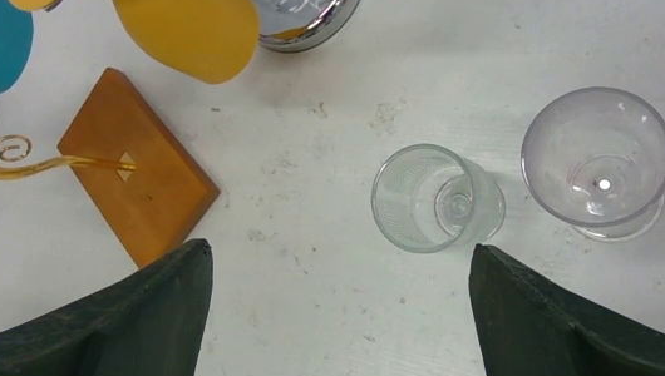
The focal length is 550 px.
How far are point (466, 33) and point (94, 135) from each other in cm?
42.5

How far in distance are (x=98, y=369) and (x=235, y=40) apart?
1.253 ft

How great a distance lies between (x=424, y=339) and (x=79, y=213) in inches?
17.38

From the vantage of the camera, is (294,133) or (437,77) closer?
(437,77)

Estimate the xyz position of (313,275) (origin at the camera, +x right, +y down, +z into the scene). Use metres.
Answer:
(-0.017, 0.079, 0.494)

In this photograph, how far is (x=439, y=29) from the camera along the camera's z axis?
0.46 m

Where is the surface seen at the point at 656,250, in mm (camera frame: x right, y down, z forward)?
(223, 43, 365)

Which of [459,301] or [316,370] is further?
[316,370]

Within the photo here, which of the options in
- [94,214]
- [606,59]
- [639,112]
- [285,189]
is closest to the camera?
[639,112]

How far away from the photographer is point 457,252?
433 mm

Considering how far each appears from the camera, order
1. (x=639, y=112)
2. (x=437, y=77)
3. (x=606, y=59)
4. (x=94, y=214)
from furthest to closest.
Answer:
(x=94, y=214) > (x=437, y=77) > (x=606, y=59) > (x=639, y=112)

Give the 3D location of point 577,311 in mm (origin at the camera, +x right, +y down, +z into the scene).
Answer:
(43, 22, 93)

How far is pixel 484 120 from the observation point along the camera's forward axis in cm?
43.1

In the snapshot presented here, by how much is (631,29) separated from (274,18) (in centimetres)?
30.9

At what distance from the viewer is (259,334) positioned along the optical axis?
0.52 metres

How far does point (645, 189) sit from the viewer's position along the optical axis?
0.629 ft

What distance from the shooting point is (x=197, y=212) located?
551 mm

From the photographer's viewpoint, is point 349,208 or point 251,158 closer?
point 349,208

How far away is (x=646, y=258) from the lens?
0.37 metres

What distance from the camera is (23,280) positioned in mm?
696

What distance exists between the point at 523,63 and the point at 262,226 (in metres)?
0.28

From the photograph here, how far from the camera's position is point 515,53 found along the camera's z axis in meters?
0.42

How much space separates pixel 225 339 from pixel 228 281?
2.20 inches
